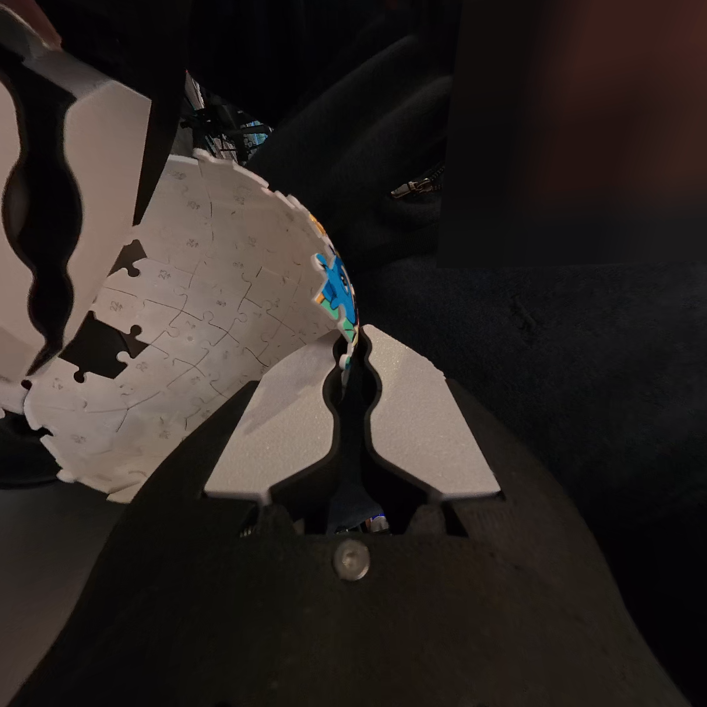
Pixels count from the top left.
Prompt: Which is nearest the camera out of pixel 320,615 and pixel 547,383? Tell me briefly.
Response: Closer: pixel 320,615

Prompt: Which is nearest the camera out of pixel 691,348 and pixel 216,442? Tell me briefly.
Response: Closer: pixel 216,442

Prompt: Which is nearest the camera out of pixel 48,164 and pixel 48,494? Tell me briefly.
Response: Closer: pixel 48,164

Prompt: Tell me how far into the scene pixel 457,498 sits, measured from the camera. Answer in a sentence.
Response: That's 6 centimetres.

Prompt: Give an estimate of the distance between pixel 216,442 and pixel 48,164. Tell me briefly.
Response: Roughly 8 centimetres.

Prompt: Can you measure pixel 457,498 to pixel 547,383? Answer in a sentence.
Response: The distance is about 15 centimetres.

